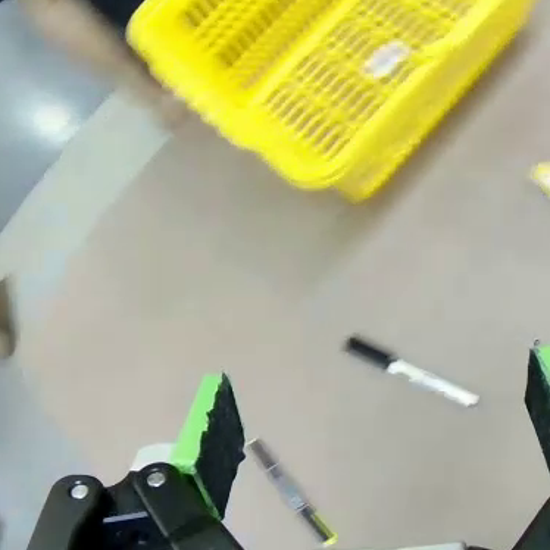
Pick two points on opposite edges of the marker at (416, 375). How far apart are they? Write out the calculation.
Physical size: about 13.8 cm
Opposite edges: (346, 341), (474, 404)
Size in pixels = sqrt((474 - 346)^2 + (404 - 341)^2) = 143 px
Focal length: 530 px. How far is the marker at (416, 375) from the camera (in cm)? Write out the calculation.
Distance = focal length * physical size / size in pixels = 530 * 13.8 / 143 = 51.1 cm
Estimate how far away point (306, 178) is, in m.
0.36
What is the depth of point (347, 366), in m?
0.51
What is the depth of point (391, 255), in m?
0.53
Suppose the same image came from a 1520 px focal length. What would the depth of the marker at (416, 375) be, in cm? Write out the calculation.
Distance = focal length * physical size / size in pixels = 1520 * 13.8 / 143 = 146.7 cm
